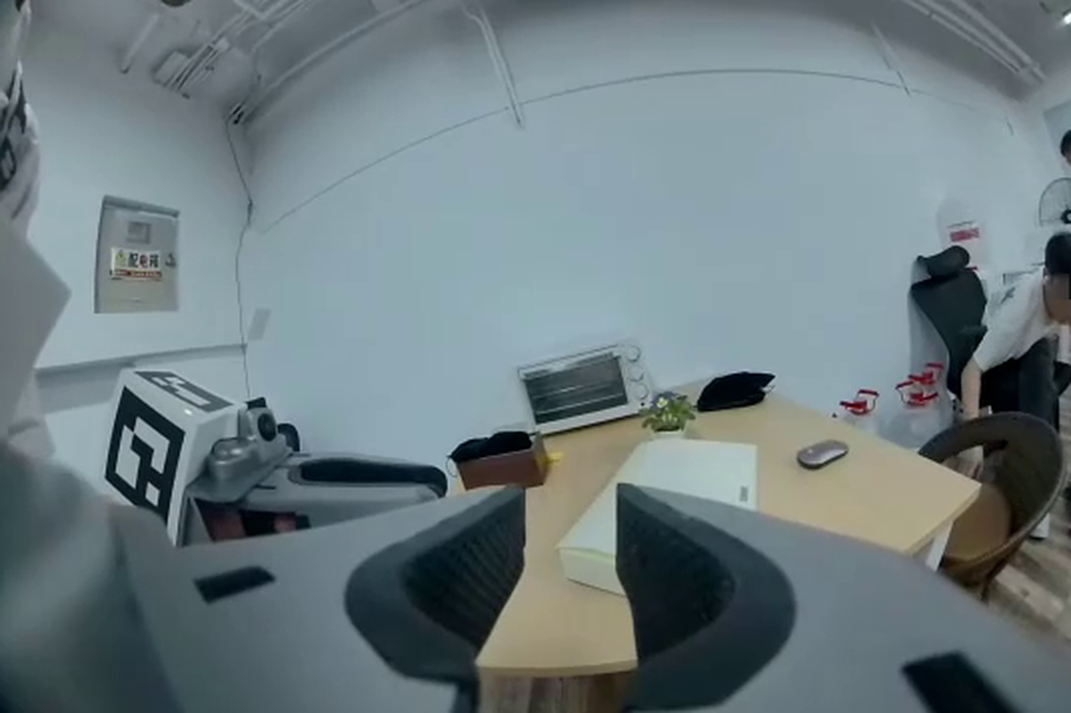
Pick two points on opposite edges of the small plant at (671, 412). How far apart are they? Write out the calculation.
Actual size ≈ 11.3 cm
Edges: (644, 412), (694, 412)
Apparent size = 694 - 644 = 50 px
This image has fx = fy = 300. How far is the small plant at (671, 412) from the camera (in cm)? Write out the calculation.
Distance from the camera = focal length * actual size / apparent size = 300 * 11.3 / 50 = 67.8 cm
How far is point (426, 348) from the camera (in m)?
1.23
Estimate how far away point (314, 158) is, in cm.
121.9
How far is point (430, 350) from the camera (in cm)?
123.4
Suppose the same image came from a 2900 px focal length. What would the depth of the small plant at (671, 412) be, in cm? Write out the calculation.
Distance from the camera = focal length * actual size / apparent size = 2900 * 11.3 / 50 = 655.4 cm
